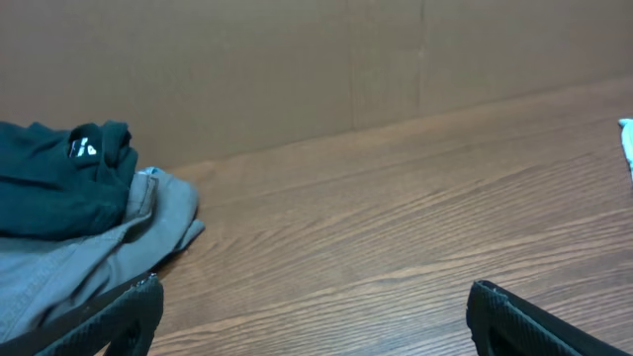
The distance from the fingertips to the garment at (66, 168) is 0.375 m.
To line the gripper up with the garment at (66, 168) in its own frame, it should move 0.274 m left and 0.071 m down.
